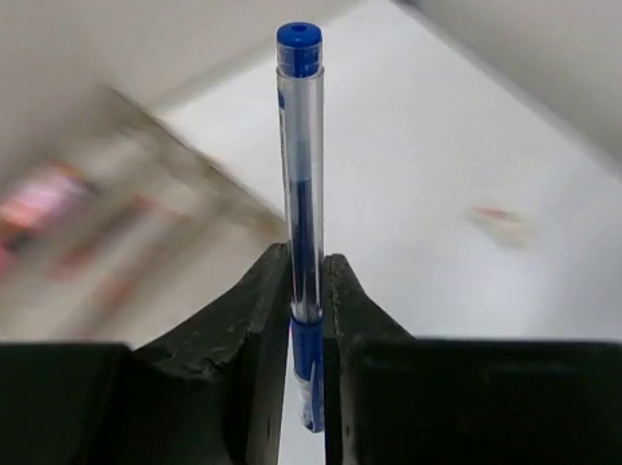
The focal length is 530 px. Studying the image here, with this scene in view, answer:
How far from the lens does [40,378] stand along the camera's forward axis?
0.03m

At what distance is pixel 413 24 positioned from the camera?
0.69 metres

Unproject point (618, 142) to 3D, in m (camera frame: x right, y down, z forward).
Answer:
(0.387, -0.113, 0.639)

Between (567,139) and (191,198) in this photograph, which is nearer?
(191,198)

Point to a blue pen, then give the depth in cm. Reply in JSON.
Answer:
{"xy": [301, 165], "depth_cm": 11.0}

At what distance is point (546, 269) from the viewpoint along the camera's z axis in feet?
1.75

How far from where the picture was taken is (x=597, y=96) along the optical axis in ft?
2.16

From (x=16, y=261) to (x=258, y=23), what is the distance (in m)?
0.34

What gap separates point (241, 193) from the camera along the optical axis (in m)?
0.50

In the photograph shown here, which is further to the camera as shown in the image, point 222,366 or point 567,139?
point 567,139

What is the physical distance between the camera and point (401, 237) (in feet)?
1.76

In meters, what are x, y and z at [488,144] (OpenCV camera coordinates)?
(0.209, -0.103, 0.604)

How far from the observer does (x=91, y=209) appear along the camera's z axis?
0.49 m

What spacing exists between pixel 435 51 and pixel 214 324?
65.5 cm

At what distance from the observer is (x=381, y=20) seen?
68.8 centimetres

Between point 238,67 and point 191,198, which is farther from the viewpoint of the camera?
point 238,67

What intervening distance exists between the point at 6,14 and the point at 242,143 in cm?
26.0

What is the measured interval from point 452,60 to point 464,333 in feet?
1.19
